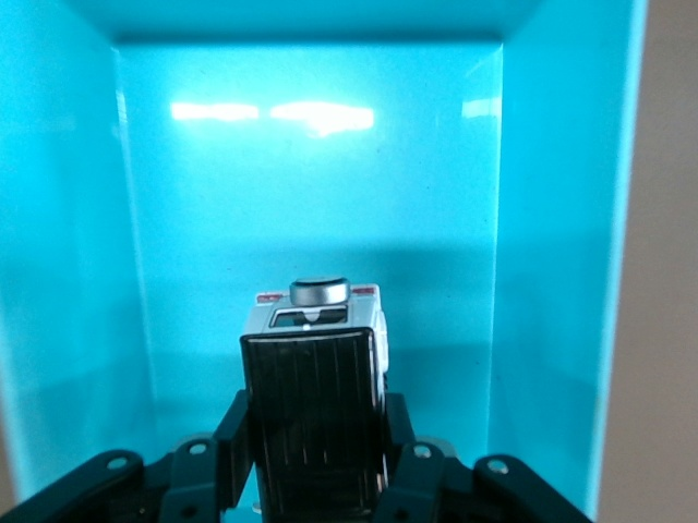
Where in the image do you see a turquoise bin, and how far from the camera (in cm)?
(557, 218), 19.7 centimetres
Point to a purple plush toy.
I can't spot any purple plush toy.
